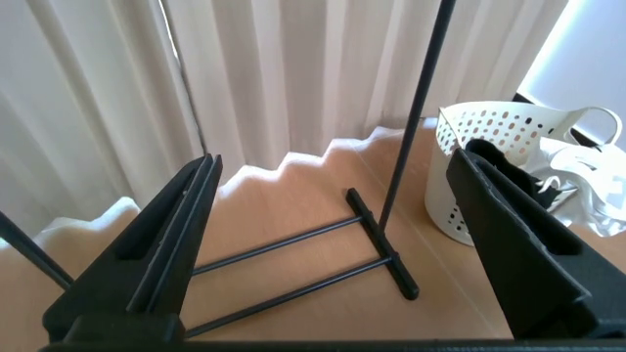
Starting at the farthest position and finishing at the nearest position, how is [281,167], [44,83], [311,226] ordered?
[281,167] > [311,226] > [44,83]

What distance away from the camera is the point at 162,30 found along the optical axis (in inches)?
27.69

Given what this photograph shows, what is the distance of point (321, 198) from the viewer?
45.01 inches

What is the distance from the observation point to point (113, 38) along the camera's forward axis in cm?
71.8

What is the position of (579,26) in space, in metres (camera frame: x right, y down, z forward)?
(1.016, -0.562, 1.197)

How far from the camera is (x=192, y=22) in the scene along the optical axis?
2.430 ft

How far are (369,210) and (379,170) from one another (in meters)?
0.233

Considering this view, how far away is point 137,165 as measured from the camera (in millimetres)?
933

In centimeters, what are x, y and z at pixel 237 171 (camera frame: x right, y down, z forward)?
(-26.2, -1.5, 115.3)

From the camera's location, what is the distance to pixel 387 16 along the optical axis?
3.120 feet

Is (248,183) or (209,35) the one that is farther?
(248,183)

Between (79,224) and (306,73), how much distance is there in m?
0.881

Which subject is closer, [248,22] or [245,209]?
[248,22]

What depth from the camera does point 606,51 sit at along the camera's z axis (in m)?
1.141

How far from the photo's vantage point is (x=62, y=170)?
0.867 metres

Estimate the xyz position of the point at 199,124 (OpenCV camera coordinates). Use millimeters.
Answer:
(-316, -145, 911)

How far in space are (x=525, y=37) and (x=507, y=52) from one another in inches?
3.29

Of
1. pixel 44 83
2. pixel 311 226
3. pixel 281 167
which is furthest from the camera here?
pixel 281 167

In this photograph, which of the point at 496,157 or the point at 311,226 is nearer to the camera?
the point at 496,157

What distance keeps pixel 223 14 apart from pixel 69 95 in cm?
41.4

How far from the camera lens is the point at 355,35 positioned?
97.8 centimetres

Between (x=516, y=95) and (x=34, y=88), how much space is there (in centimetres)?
179.1

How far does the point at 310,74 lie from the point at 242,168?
16.85 inches
